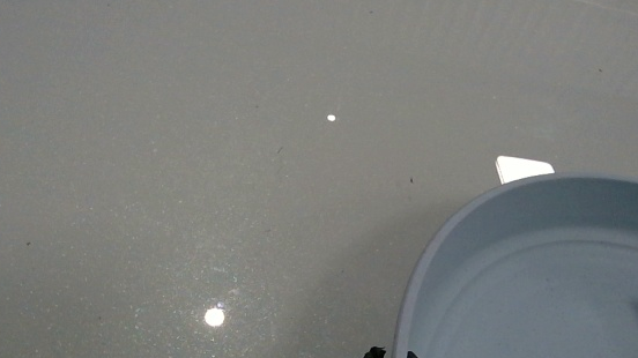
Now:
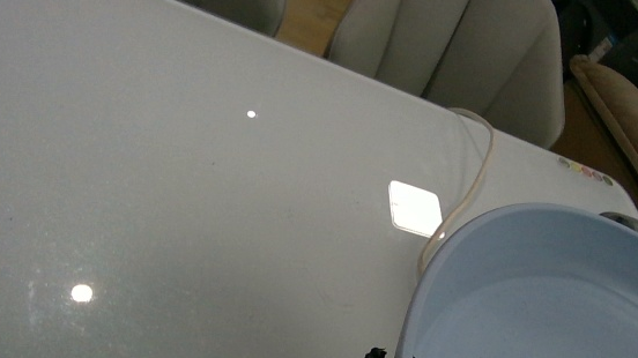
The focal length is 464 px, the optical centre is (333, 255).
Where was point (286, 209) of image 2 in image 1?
out of view
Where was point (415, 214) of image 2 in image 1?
out of view
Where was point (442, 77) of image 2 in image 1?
out of view
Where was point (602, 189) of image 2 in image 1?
out of view
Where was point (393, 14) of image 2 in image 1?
out of view
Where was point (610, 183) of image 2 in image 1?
out of view
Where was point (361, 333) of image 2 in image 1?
out of view
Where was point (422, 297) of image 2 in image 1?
moved
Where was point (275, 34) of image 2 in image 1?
out of view
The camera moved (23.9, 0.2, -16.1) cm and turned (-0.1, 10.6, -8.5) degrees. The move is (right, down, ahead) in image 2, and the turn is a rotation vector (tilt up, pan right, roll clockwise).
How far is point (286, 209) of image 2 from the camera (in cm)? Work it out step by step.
Match in image 1: out of view, so can't triangulate
Depth ≈ 46.3 cm
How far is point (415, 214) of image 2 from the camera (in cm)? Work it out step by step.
Match in image 1: out of view, so can't triangulate
Depth ≈ 55.0 cm
